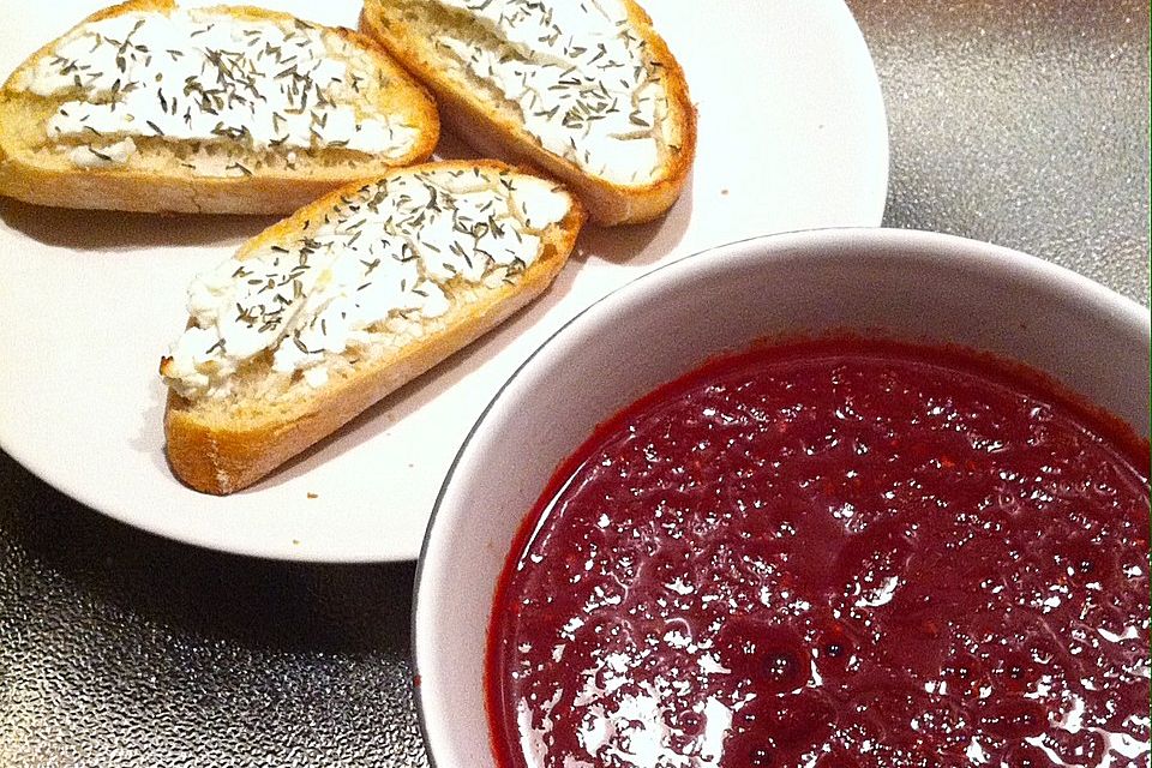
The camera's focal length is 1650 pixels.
Prompt: Which is nearer in depth, the surface at [883, 261] or the sliced baguette at pixel [391, 348]? Reply in plain English.
Response: Pretty sure it's the surface at [883, 261].

Prompt: Kindly provide the distance between the sliced baguette at pixel [391, 348] and the goat cheese spread at pixel [360, 273]. Reply in plain English.
Response: About 2.0 centimeters, straight-line.

Prompt: how far between the surface at [532, 4] and the surface at [120, 348]
Reply in plain English.
Response: It comes to 13.4 centimeters.

Prompt: What's the z-distance of the goat cheese spread at pixel [360, 273] from the camera? Reply in plain English.
Response: The depth is 38.9 centimeters.

